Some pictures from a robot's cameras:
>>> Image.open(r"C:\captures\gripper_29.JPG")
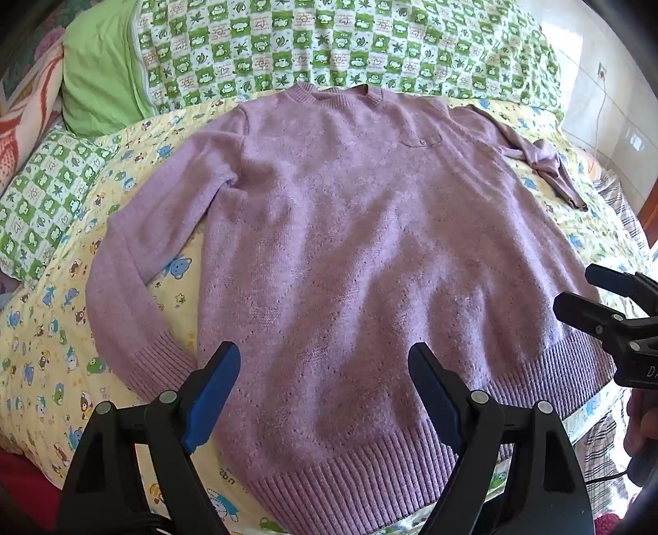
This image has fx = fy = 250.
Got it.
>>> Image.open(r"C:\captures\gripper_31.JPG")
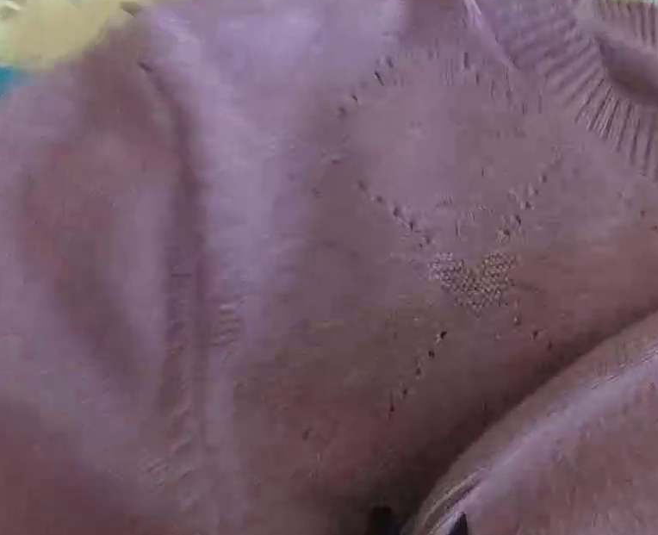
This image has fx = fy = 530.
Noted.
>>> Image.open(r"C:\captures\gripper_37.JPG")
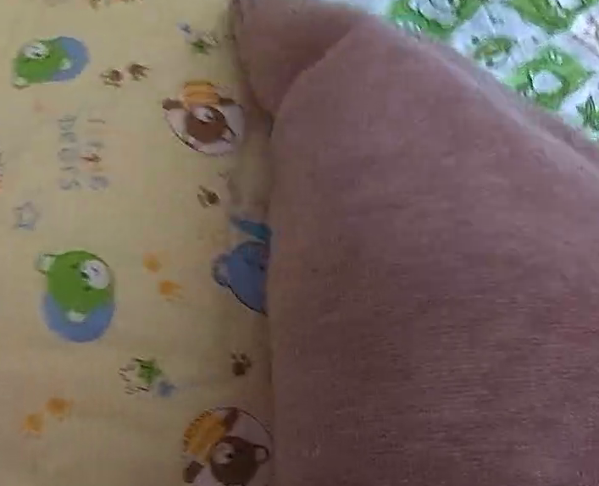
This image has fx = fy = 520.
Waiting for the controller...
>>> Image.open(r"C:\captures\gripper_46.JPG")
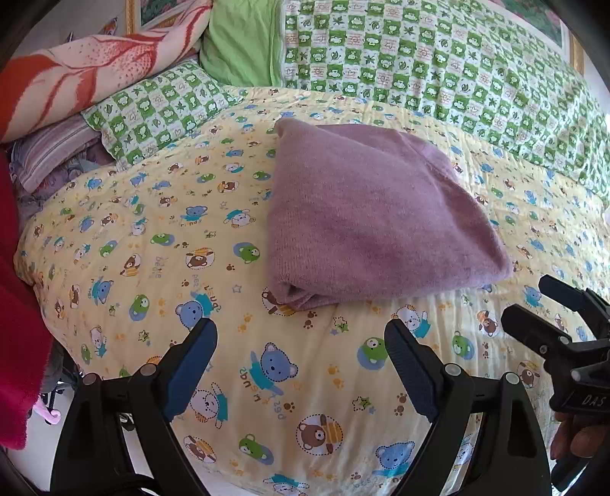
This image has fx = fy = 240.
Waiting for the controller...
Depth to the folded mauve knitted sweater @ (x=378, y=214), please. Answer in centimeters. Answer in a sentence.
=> The depth is 19.2 cm.
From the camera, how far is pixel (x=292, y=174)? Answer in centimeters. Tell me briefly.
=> Maybe 21.3 cm.
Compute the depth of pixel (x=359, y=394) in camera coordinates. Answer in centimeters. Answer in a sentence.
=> The camera is 14.3 cm from pixel (x=359, y=394).
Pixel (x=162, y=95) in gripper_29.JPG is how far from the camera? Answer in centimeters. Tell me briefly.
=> 38.6 cm, roughly.
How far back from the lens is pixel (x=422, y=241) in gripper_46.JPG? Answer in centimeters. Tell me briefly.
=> 17.9 cm from the camera.
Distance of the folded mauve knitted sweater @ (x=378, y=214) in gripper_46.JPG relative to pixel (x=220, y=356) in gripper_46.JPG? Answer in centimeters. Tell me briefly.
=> Just about 17.2 cm.
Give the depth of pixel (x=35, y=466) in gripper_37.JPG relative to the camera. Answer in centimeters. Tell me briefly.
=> 12.2 cm, roughly.
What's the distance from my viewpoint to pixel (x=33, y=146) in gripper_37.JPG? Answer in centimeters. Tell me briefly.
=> Roughly 16.2 cm.
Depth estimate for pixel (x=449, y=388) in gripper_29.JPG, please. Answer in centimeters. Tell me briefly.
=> 7.4 cm, roughly.
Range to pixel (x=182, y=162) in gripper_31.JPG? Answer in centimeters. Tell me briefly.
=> Estimated at 12.1 cm.
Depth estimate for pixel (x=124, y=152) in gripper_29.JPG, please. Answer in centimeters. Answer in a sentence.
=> The camera is 34.9 cm from pixel (x=124, y=152) in gripper_29.JPG.
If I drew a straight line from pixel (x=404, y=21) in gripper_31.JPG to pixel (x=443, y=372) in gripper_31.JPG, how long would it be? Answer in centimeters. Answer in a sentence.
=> I'd say 10.7 cm.
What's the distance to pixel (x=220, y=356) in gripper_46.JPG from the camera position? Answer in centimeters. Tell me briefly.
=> 15.9 cm.
